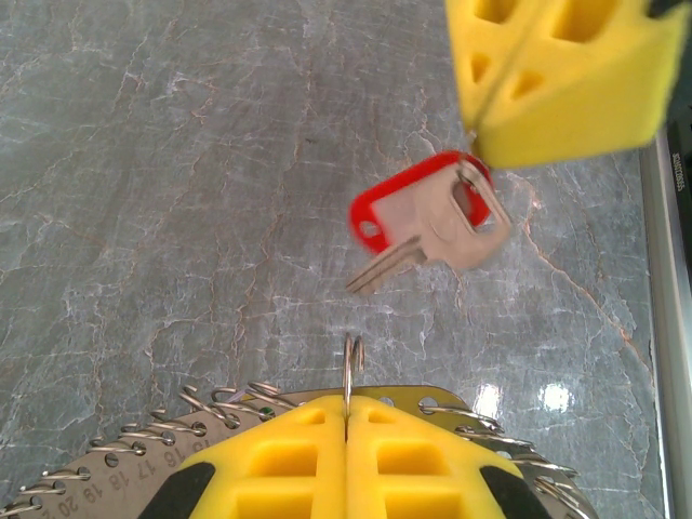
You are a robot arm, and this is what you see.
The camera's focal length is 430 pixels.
### what depth is the red key at (x=416, y=216) at
Answer in a sentence.
The camera is 11.4 cm from the red key at (x=416, y=216).

### what depth is the flat metal plate at (x=131, y=476) at
Answer in a sentence.
The camera is 11.2 cm from the flat metal plate at (x=131, y=476).

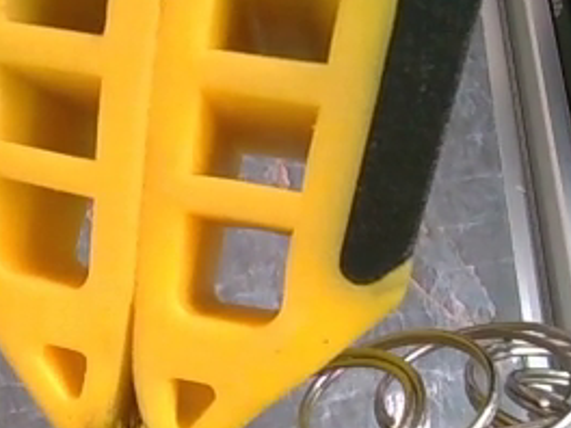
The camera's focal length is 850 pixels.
### what depth is the spot at (x=111, y=228) at
Answer in a sentence.
The camera is 7.8 cm from the spot at (x=111, y=228).

### what depth is the spot at (x=163, y=11) at
Answer in a sentence.
The camera is 7.2 cm from the spot at (x=163, y=11).

